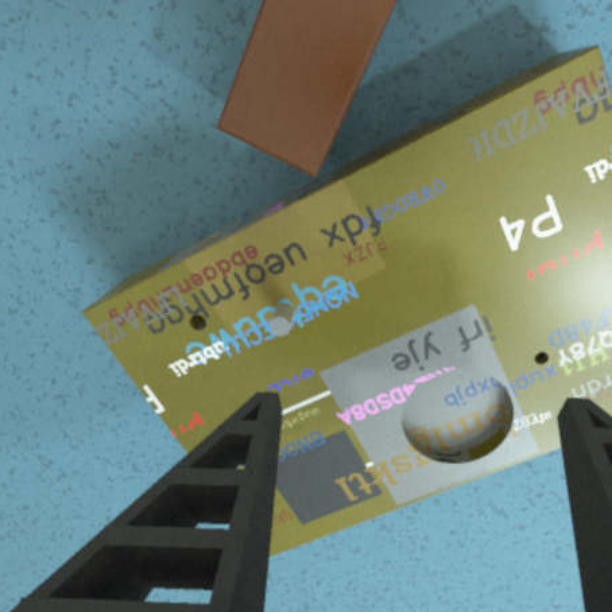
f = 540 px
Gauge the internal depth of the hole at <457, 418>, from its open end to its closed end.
About 6mm.
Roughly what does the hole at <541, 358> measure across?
About 4mm.
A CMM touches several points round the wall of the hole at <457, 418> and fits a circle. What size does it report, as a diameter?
About 34mm.
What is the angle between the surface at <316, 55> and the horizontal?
About 0°.
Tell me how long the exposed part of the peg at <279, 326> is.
About 10mm.
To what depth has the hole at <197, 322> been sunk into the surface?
About 6mm.
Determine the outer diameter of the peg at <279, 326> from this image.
About 6mm.
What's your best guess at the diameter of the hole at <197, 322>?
About 5mm.
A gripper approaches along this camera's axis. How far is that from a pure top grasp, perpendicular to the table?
About 22°.
